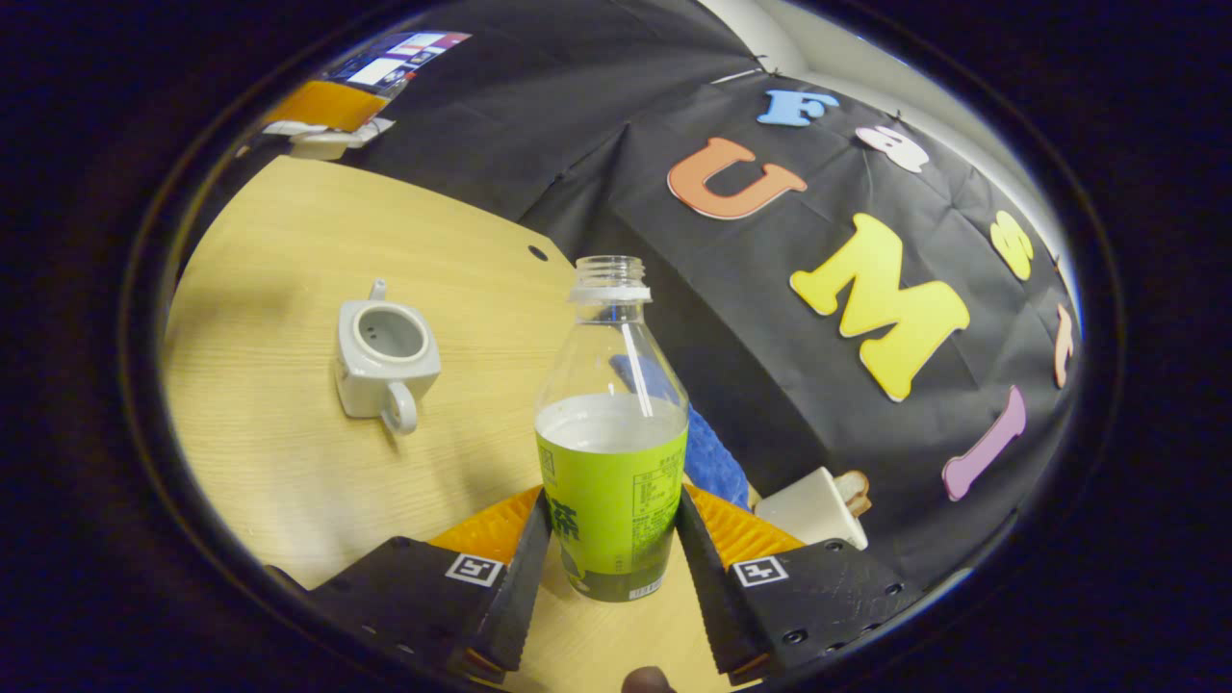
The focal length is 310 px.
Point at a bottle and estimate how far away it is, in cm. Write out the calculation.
Position in the image: (613, 400)
Opposite edges: (536, 428), (686, 428)
Size in the image = 686 − 536 = 150 px
True size ≈ 5.3 cm
Depth = focal length × true size / size in the image = 310 × 5.3 / 150 = 11.0 cm
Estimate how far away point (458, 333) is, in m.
0.319
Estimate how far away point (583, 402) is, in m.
0.101
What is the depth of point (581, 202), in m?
0.862
